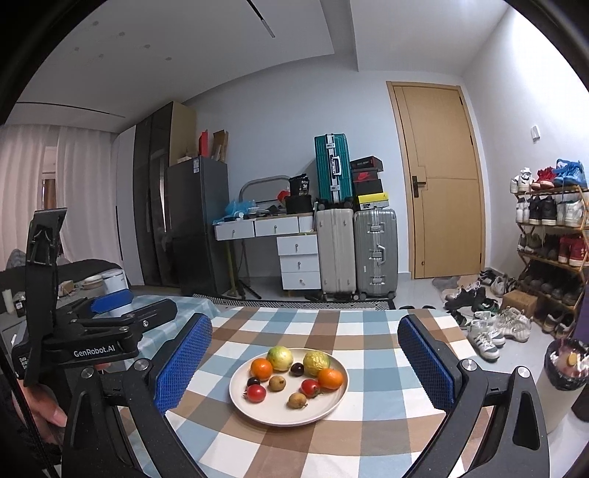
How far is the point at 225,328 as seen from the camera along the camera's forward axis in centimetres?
59.1

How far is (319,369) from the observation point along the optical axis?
13.80 inches

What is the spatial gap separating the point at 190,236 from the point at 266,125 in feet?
4.89

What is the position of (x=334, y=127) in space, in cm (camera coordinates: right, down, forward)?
(31.4, -135.3, 213.0)

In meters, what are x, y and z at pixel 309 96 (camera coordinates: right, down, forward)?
(0.049, -1.787, 2.110)

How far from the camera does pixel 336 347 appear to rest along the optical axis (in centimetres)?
46.6

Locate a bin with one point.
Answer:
[563, 371]

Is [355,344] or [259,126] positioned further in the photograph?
[259,126]

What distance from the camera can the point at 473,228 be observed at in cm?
199.2

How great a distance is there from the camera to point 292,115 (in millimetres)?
2192

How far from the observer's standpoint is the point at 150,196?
7.459ft

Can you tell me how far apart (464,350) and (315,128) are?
2.41 m

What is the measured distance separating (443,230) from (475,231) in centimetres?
43.5

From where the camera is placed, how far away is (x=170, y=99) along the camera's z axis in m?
2.11

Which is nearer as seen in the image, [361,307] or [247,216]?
[361,307]

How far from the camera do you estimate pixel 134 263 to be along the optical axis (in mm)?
2535

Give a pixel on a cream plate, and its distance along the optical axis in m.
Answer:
[331,408], 0.259 m

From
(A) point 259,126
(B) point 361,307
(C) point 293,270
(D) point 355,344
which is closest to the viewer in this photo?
(D) point 355,344

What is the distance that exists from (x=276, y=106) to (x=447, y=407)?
2.81 meters
